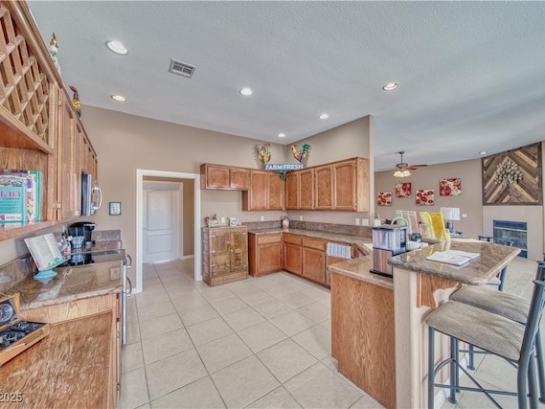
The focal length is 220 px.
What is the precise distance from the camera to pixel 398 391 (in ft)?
4.86

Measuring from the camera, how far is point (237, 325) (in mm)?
2746

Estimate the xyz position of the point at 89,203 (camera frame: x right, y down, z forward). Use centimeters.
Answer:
(-191, -1, 234)

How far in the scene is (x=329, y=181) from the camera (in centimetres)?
430

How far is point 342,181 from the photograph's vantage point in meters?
4.05

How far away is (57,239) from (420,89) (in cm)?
482

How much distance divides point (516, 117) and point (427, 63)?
3007 millimetres

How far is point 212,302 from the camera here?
341 cm

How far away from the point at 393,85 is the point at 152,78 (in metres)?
2.99

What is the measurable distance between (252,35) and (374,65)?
1.36m

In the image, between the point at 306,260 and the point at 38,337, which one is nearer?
the point at 38,337

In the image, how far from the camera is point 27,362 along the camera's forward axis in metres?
1.01

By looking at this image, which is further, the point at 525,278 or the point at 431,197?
the point at 431,197

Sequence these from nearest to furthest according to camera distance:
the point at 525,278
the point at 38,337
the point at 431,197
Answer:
the point at 38,337, the point at 525,278, the point at 431,197

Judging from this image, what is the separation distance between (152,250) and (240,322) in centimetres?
403

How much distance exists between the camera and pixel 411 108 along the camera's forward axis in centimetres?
351

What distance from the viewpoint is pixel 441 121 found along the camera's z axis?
4047 millimetres

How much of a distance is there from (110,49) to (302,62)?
1.90 metres

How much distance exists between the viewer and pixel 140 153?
3.89 metres

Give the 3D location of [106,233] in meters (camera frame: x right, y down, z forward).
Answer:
(-2.68, 0.46, 3.62)

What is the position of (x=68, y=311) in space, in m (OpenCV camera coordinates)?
(-1.31, 0.69, 1.44)

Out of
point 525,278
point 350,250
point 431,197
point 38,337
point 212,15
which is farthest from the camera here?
point 431,197
